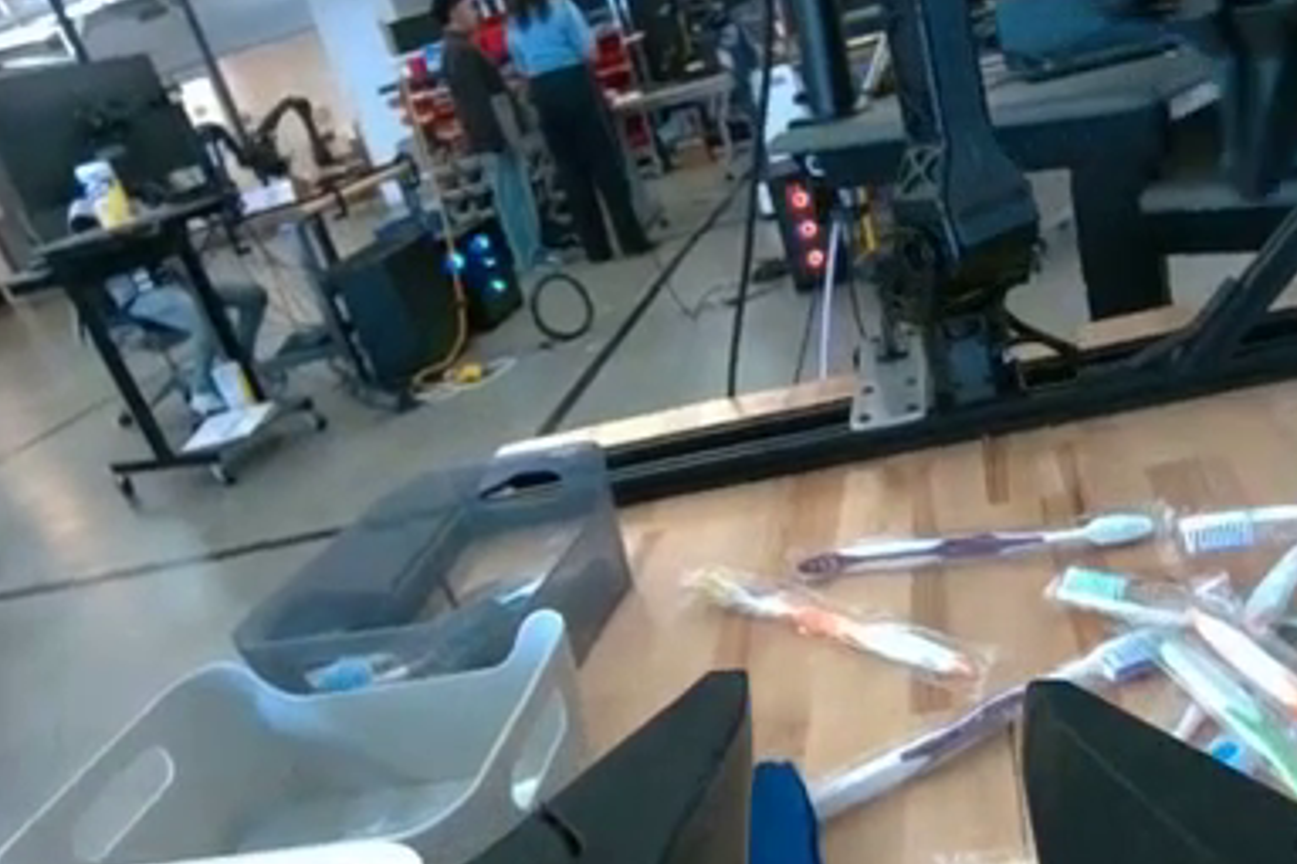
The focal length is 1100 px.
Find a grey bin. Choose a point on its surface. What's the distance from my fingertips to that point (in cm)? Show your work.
Where the fingertips would meet: at (890, 720), depth ≈ 11.0 cm
Grey bin: at (248, 770), depth ≈ 50.8 cm
Ahead = object depth - fingertip depth = 50.8 - 11.0 = 39.8 cm
Right of the fingertips ≈ -26.2 cm
Down from the fingertips ≈ 9.4 cm
Total distance = √(ahead² + right² + down²) = √(39.8² + (-26.2)² + 9.4²) = 48.6 cm
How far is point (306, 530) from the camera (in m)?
3.354
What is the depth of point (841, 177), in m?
1.092
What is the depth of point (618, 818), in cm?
7.4
